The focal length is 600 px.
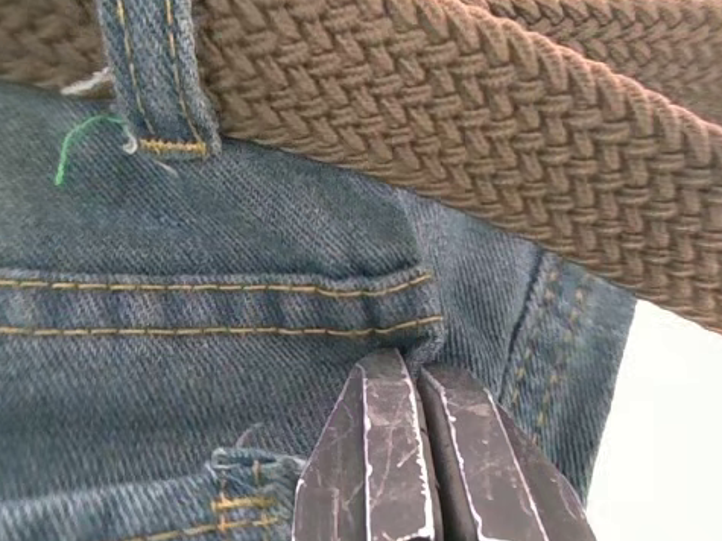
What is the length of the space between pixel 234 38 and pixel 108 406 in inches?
2.24

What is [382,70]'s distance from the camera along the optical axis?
0.283ft

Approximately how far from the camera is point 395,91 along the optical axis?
0.287 ft

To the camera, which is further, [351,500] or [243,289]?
[243,289]

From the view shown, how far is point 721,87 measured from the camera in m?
0.120

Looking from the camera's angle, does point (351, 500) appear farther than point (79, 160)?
No

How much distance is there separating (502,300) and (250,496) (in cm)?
5.6

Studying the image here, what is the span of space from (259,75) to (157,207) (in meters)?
0.028

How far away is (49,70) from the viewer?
90 millimetres

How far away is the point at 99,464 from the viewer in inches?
3.41

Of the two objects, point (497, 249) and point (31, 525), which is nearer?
point (31, 525)

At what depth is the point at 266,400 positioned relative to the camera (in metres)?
0.095

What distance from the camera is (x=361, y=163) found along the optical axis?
93mm

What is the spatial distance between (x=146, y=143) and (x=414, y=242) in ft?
0.153

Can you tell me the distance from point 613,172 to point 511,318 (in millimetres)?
34

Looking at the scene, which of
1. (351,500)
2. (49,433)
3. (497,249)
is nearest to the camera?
(351,500)

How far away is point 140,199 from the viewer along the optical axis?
97 millimetres

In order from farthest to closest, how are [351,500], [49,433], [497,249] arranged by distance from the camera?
[497,249] → [49,433] → [351,500]

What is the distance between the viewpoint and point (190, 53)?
8.4 centimetres

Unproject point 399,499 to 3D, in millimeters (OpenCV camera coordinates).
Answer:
(4, 23, 59)

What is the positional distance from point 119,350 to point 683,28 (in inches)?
4.51

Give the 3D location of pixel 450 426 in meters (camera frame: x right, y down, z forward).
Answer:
(0.011, 0.019, 0.070)

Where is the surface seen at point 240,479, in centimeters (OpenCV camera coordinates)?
(-1.8, 3.1, 8.7)
